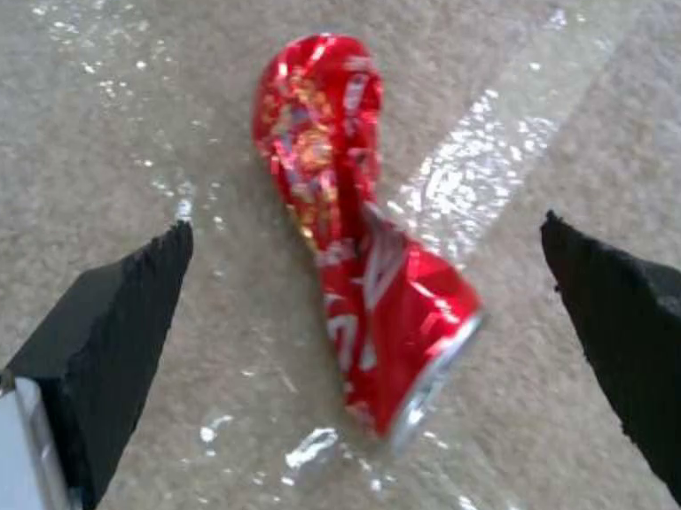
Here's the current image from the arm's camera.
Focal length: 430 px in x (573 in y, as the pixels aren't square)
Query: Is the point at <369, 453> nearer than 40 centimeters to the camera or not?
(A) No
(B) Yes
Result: (B)
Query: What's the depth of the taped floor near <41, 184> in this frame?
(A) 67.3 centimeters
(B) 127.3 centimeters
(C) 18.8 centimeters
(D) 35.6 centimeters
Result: (C)
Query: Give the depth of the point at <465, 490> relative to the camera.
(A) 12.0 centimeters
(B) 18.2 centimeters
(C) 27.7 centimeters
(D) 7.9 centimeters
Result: (B)
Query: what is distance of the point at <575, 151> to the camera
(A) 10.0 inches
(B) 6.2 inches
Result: (A)
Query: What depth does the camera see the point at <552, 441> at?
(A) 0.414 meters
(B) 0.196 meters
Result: (B)
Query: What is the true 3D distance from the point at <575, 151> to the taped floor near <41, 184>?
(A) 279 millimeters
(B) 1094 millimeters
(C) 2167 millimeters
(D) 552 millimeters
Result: (A)
